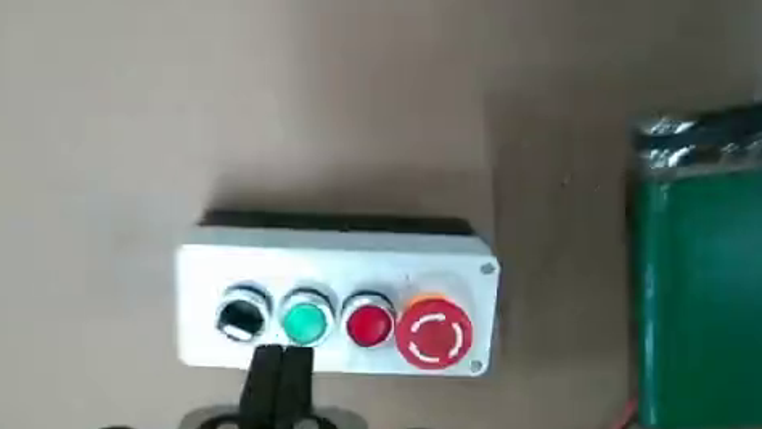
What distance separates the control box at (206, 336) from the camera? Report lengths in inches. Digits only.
13.3
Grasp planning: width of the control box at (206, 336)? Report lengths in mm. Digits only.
97
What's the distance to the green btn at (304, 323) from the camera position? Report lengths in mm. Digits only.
326
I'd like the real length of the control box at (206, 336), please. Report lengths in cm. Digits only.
17.2
